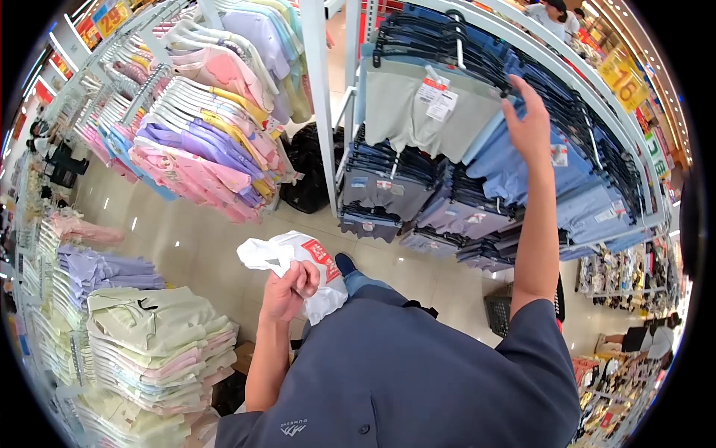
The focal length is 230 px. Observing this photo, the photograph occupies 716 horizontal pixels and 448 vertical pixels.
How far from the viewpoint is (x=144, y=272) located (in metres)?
0.859

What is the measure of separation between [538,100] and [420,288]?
4.309ft

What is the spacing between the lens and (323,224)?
1.414m

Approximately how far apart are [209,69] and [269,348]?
28.17 inches

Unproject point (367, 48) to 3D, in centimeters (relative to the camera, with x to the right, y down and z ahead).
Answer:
(3.7, -32.5, 33.8)

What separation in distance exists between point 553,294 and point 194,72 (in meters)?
1.034

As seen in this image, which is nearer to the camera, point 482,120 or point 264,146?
point 482,120

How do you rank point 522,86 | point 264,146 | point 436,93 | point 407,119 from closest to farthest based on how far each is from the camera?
1. point 522,86
2. point 436,93
3. point 407,119
4. point 264,146

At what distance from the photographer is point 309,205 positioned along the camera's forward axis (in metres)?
1.437

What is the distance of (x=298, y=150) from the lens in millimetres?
1446

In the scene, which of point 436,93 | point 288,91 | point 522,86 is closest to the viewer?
point 522,86

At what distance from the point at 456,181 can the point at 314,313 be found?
58.2cm

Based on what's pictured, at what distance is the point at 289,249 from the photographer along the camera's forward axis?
417 millimetres

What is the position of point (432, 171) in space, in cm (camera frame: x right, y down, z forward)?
(25.8, -15.4, 65.6)

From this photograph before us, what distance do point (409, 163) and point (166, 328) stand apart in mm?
941

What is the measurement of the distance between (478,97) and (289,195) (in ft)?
4.163

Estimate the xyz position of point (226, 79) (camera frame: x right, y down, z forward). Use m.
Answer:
(-0.347, -0.410, 0.498)

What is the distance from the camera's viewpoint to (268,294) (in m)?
0.356

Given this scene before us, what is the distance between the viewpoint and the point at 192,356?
503 millimetres

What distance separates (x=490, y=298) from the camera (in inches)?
51.02

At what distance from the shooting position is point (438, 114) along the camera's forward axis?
433 mm

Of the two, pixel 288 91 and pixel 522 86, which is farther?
pixel 288 91

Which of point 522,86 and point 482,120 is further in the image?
point 482,120
